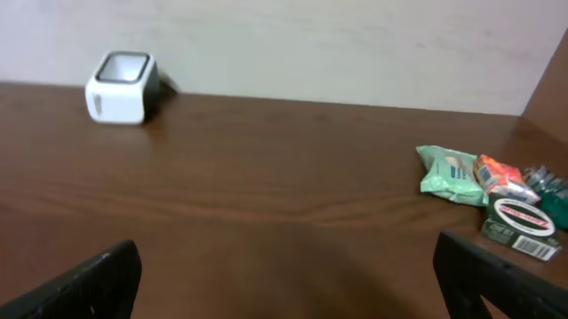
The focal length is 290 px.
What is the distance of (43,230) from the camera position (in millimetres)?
282

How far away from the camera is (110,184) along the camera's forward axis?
345 mm

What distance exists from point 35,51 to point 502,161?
33.83 inches

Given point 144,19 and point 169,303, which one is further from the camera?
point 144,19

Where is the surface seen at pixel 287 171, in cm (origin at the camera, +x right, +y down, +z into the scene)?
(0.9, 1.8, 39.4)

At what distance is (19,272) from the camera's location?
24.5cm

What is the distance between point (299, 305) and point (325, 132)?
0.312 meters

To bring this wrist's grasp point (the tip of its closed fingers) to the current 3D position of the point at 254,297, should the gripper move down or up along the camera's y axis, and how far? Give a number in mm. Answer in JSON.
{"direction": "down", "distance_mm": 83}

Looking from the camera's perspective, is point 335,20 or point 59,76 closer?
point 335,20

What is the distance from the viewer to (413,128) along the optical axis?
0.532 metres

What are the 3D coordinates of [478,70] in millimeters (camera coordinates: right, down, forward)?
(391, -174, 565)

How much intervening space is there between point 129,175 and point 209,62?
292mm

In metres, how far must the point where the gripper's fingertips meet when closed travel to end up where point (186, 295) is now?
0.184

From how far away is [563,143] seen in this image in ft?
1.728

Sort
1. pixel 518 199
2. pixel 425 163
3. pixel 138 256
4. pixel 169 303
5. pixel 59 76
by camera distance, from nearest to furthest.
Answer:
pixel 138 256 < pixel 169 303 < pixel 518 199 < pixel 425 163 < pixel 59 76

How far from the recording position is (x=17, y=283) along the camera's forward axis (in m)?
0.237

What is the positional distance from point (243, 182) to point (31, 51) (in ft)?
1.718

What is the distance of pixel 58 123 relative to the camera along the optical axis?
1.489 ft

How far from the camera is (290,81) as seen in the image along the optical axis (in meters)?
0.578

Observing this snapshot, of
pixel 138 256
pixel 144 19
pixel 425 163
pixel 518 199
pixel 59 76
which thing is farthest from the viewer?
pixel 59 76

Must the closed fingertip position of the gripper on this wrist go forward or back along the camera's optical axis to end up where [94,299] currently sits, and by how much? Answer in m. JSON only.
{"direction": "back", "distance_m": 0.025}

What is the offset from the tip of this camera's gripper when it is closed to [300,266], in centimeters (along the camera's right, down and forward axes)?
(1.8, 6.7, 17.6)

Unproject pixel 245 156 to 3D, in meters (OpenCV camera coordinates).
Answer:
(-0.052, -0.003, 0.415)

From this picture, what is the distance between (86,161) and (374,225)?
0.372 m

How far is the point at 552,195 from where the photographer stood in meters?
0.339

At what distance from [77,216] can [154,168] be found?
0.334 feet

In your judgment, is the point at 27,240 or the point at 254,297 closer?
the point at 254,297
